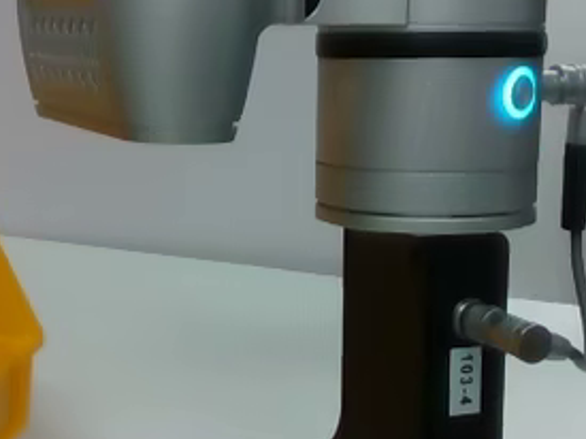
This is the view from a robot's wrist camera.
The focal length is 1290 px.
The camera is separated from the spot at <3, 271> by 49.3 cm.
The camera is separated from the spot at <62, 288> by 76.2 cm.
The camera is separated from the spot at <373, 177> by 29.7 cm.
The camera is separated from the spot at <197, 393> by 62.3 cm.
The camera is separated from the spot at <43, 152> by 84.8 cm.
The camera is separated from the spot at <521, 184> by 30.2 cm.
